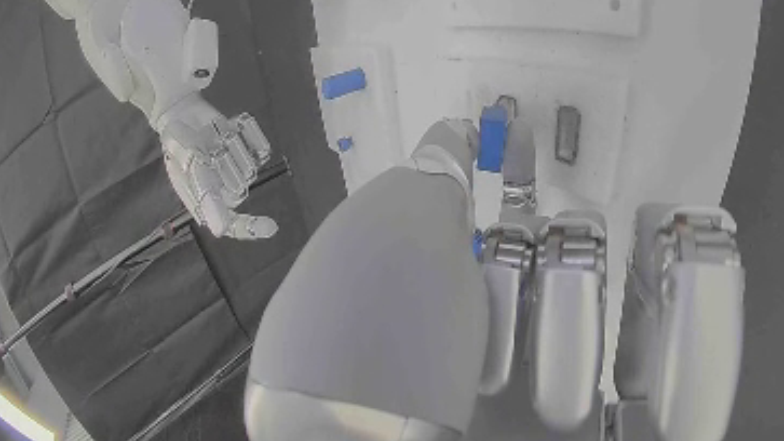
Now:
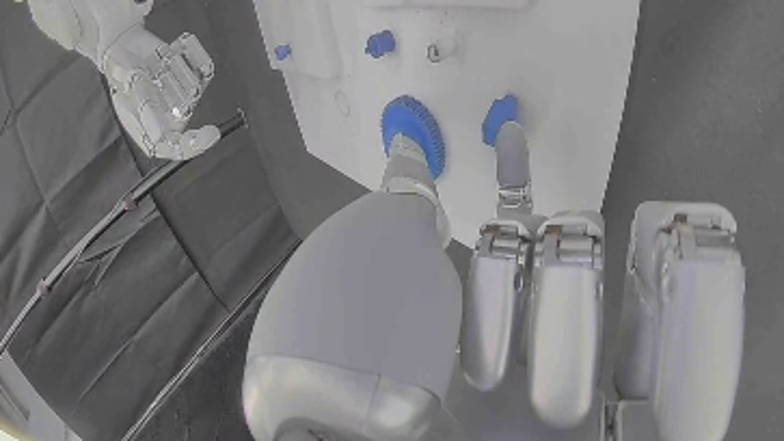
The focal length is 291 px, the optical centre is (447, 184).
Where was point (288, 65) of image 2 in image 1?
[348, 155]
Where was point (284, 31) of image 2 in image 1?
[349, 129]
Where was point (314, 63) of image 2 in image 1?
[379, 168]
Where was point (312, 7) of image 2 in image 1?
[383, 120]
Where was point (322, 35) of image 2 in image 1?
[392, 148]
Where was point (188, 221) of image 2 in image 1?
[221, 249]
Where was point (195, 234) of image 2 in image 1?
[226, 262]
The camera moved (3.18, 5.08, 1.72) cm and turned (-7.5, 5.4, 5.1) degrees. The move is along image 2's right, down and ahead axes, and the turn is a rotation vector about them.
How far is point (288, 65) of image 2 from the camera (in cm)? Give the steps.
Same point in image 1: (348, 155)
Lens distortion: too large to triangulate
Depth by eye ≈ 29.3 cm
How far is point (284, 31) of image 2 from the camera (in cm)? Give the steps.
Same point in image 1: (349, 129)
Lens distortion: too large to triangulate
Depth by eye ≈ 26.5 cm
